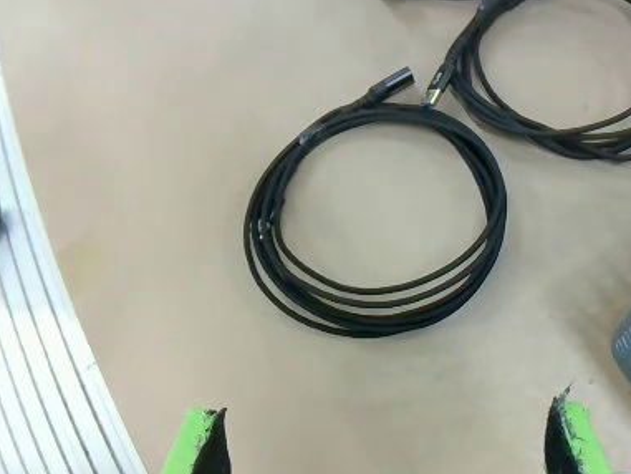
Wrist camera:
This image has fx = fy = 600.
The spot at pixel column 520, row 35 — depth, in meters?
I'd say 0.408 m.

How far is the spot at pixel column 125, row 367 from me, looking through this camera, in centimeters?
The spot at pixel column 125, row 367 sits about 41.3 cm away.

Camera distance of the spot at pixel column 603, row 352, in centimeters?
Roughly 32.8 cm from the viewpoint.

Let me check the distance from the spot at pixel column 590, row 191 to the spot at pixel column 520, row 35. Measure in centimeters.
The distance is about 13.3 cm.

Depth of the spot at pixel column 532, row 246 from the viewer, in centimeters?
The spot at pixel column 532, row 246 sits about 36.1 cm away.

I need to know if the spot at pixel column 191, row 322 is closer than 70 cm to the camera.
yes

